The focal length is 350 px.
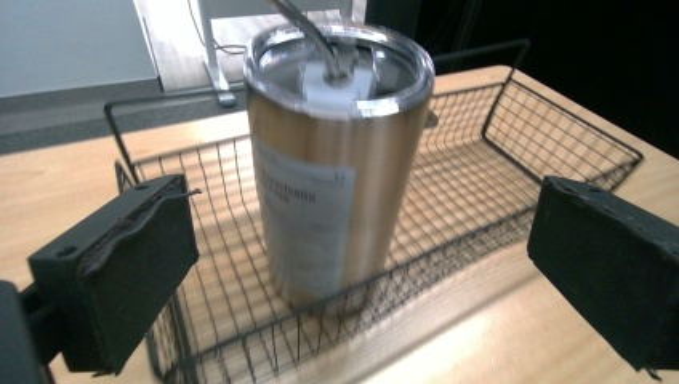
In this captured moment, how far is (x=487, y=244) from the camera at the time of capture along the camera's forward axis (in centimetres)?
29.7

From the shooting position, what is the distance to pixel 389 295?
0.26m

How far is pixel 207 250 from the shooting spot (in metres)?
0.28

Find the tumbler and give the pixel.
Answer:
(337, 151)
